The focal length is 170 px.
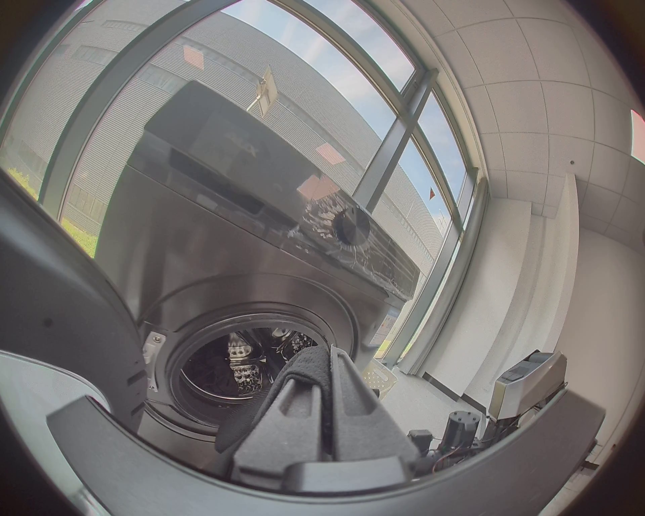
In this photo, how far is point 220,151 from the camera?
149 millimetres

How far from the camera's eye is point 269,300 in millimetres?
242

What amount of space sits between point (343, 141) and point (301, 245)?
3.390 feet

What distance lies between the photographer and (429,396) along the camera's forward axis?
138.7 centimetres

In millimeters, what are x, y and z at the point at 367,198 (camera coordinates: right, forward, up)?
(258, 957, 341)

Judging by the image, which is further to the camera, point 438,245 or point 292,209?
point 438,245

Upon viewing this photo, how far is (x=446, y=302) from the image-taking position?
1.78 m

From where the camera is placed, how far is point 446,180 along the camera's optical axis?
1483 mm

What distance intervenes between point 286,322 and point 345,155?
3.473ft

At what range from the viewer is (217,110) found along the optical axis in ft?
0.45

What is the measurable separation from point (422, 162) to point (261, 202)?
67.31 inches

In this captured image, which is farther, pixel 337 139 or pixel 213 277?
pixel 337 139

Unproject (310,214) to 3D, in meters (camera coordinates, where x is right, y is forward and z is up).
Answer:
(-0.015, 0.221, 0.055)

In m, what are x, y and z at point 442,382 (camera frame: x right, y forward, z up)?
(1.512, 1.627, -1.576)

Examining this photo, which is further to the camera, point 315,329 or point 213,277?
point 315,329

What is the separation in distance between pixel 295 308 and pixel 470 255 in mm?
2516

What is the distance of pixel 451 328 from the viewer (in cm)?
183.1

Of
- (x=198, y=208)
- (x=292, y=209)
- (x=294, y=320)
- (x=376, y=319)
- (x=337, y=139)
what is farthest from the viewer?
(x=337, y=139)

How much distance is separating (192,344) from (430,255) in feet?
7.11

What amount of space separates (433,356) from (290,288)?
2.51m

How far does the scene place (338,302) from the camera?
304 millimetres

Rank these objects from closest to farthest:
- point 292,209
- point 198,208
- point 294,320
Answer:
point 198,208, point 292,209, point 294,320

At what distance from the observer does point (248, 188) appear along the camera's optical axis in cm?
17.2
